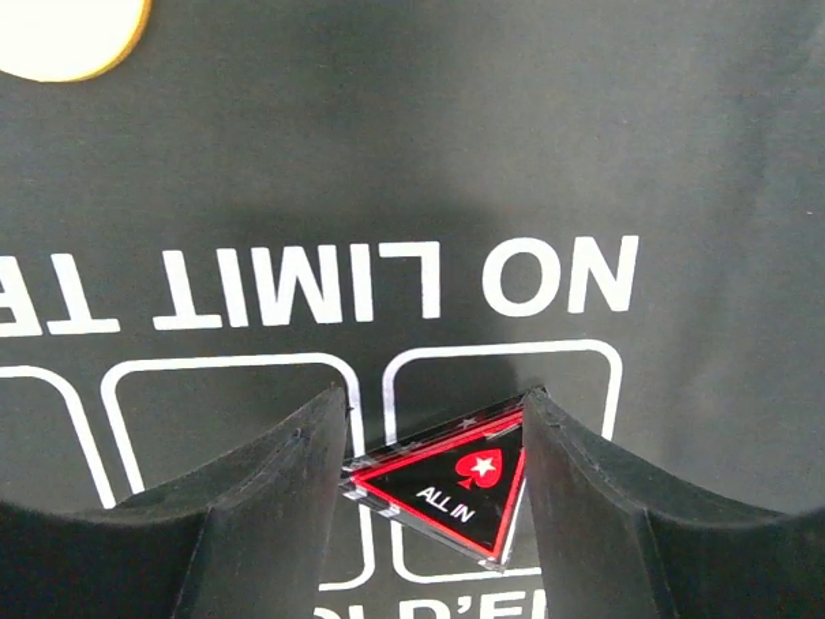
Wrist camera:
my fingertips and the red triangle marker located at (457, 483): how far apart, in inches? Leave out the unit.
1.3
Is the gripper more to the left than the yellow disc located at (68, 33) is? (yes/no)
no
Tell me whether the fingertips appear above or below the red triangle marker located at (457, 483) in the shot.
above
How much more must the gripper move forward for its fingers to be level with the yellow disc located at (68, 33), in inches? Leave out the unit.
1.4
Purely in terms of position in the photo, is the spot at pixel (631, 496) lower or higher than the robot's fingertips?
lower
